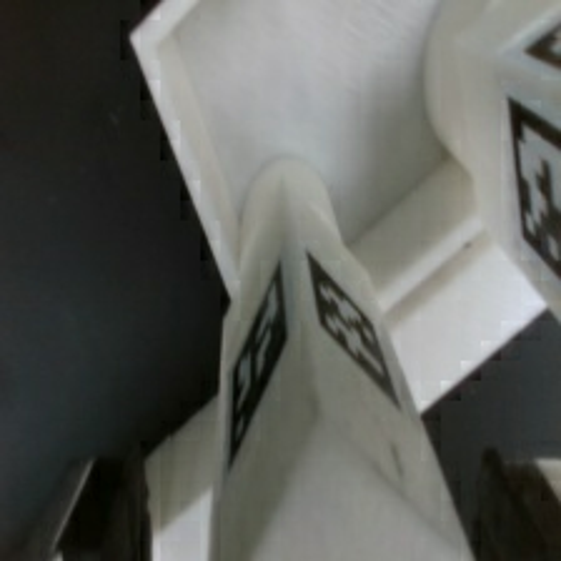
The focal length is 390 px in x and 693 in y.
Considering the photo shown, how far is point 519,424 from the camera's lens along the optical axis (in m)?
0.170

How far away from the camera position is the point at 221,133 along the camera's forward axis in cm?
12.9

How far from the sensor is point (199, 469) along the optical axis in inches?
5.49

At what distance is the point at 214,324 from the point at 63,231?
53 mm

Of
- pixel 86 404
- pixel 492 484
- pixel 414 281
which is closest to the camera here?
pixel 492 484

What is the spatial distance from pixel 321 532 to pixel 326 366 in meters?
0.014

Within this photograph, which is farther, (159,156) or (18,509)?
(18,509)

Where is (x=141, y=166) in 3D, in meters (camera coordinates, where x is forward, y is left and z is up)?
(0.131, 0.047, 0.020)

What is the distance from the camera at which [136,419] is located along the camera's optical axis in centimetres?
15.4

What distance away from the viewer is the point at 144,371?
0.149 metres

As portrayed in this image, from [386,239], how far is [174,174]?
0.240ft

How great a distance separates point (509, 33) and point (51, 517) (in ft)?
0.361

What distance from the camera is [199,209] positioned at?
0.369 ft

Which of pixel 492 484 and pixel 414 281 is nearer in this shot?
pixel 492 484

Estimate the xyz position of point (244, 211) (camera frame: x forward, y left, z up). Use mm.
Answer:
(135, 14, 12)

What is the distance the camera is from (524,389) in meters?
0.165

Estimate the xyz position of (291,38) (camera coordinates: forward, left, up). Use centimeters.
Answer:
(12.4, -0.2, 4.2)

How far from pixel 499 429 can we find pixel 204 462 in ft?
0.406

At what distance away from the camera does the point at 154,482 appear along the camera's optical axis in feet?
0.486

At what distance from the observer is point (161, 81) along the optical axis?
0.336 feet

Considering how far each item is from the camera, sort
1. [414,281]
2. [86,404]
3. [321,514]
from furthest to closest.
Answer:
[86,404] > [414,281] > [321,514]

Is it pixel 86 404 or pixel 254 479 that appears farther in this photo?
pixel 86 404

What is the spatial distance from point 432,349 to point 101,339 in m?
0.115
